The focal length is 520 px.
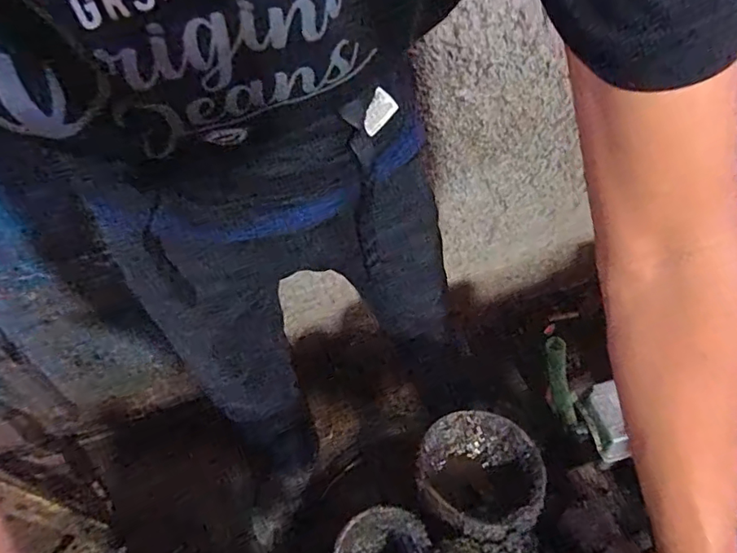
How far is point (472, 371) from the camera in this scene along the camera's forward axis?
1346 mm

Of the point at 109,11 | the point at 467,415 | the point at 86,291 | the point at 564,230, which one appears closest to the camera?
the point at 109,11

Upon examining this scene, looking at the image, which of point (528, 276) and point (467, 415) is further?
point (528, 276)

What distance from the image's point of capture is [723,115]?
0.22m

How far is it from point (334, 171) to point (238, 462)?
0.86 metres

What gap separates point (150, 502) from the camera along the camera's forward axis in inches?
44.55

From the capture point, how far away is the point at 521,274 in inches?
53.67

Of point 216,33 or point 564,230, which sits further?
point 564,230

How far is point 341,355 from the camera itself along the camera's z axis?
4.351 ft

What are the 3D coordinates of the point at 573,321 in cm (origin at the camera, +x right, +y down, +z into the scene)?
(57.5, 12.6, 138.2)

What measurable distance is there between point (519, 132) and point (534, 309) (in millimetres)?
591

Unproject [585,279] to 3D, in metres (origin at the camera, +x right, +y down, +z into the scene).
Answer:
(0.604, 0.010, 1.372)

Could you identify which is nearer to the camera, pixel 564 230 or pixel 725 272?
pixel 725 272

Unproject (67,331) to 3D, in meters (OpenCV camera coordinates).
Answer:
(-0.535, 0.100, 0.994)

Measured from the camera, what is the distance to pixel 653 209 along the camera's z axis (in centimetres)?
25.2

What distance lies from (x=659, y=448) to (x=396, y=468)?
1.00m

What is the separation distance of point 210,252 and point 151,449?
798 mm

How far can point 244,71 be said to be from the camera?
0.879ft

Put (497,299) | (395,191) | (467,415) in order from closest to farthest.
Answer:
(467,415) → (395,191) → (497,299)

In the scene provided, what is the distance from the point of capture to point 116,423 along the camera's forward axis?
3.874 feet

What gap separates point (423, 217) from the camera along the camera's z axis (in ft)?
2.30

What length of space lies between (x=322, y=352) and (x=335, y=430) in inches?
7.67

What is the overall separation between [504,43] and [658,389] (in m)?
0.72
